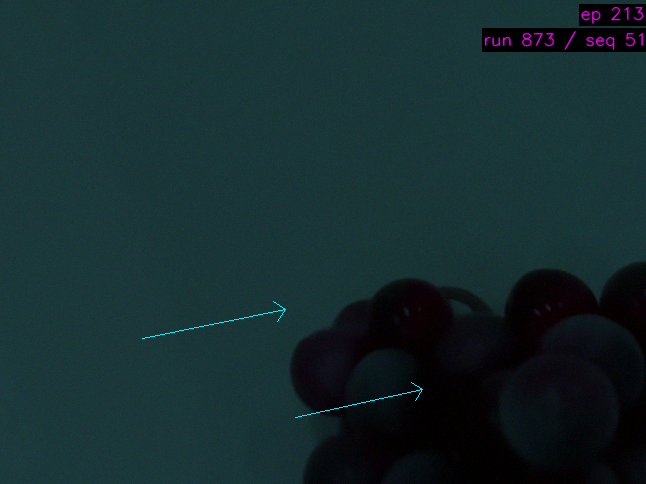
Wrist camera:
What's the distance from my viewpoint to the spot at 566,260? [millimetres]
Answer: Approximately 274 millimetres
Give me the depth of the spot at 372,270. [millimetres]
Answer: Approximately 282 millimetres
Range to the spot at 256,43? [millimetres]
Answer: Approximately 326 millimetres
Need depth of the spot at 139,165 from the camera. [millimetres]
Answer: Approximately 312 millimetres
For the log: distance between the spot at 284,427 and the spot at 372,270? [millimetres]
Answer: Approximately 45 millimetres
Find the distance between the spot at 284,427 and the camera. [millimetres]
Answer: Approximately 266 millimetres
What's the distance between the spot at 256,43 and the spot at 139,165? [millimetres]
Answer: Approximately 49 millimetres
